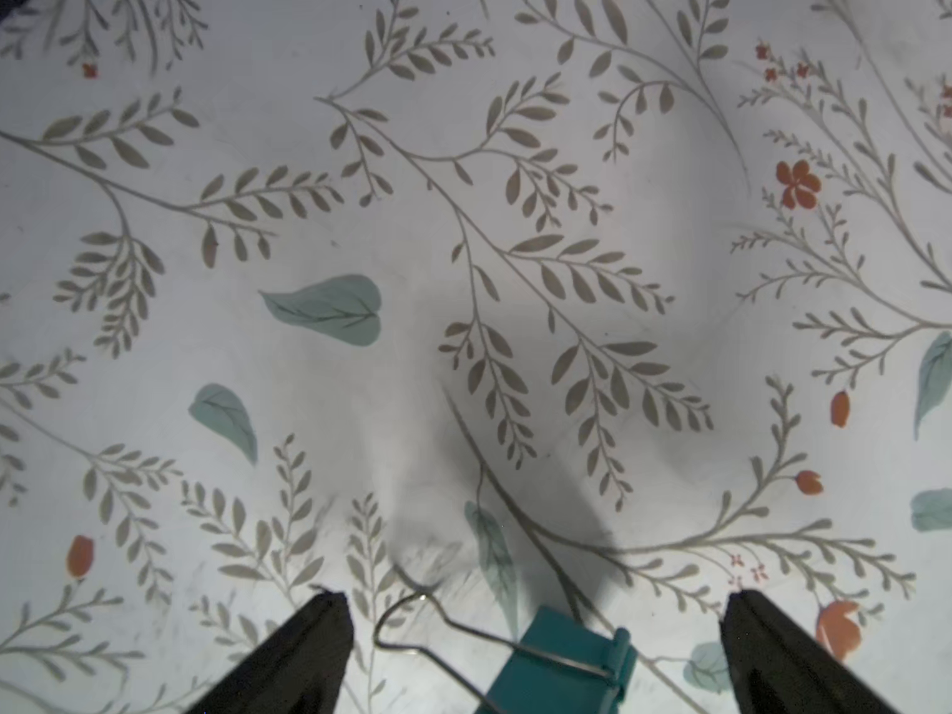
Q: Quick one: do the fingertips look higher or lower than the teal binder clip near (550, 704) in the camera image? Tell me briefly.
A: The fingertips are higher in the camera image.
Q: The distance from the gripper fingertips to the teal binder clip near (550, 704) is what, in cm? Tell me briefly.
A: The separation between the fingertips and the teal binder clip near (550, 704) measures 1.7 cm.
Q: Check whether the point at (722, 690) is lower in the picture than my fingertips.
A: Yes.
